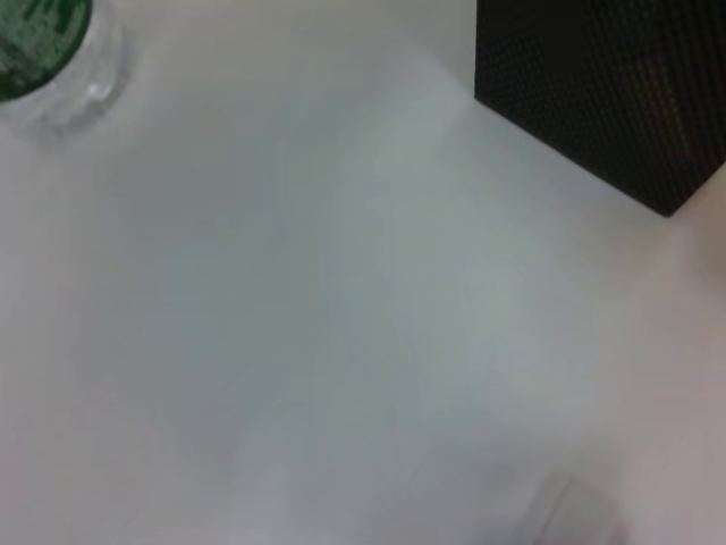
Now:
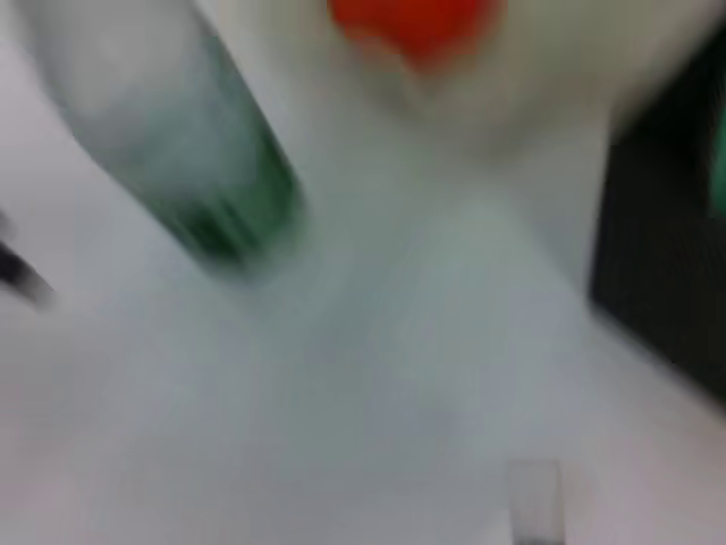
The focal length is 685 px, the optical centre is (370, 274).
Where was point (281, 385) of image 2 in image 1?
[79, 219]
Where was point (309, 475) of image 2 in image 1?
[132, 328]
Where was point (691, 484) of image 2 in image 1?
[599, 274]
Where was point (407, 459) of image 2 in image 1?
[256, 291]
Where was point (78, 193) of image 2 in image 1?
out of view
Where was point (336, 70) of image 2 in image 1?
out of view
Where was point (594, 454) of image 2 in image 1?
[484, 254]
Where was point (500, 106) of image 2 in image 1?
out of view
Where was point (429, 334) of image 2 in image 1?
[267, 128]
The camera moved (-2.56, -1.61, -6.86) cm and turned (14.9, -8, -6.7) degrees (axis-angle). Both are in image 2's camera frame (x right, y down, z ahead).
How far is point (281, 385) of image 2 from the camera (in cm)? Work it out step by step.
Same point in image 1: (79, 219)
Lens distortion: small
With the camera's turn undone = (79, 219) rotated by (-14.9, 8, 6.7) degrees = (183, 370)
Shift in x = 183 − 281 = -98 px
Pixels from centre = 183 − 370 = -187 px
Depth = (focal length × move right − pixels from centre × move ahead) ÷ shift = (685 × (-2.56) − (-187) × (-6.86)) ÷ (-98) = (-1753.6 − 1282.82) ÷ (-98) = -3036.42 ÷ (-98) = 31.0 cm
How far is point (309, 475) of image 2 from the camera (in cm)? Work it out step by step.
Same point in image 1: (132, 328)
Lens distortion: small
With the camera's turn undone = (132, 328) rotated by (-14.9, 8, 6.7) degrees = (211, 486)
Shift in x = 211 − 309 = -98 px
Pixels from centre = 211 − 370 = -159 px
Depth = (focal length × move right − pixels from centre × move ahead) ÷ shift = (685 × (-2.56) − (-159) × (-6.86)) ÷ (-98) = (-1753.6 − 1090.74) ÷ (-98) = -2844.34 ÷ (-98) = 29.0 cm
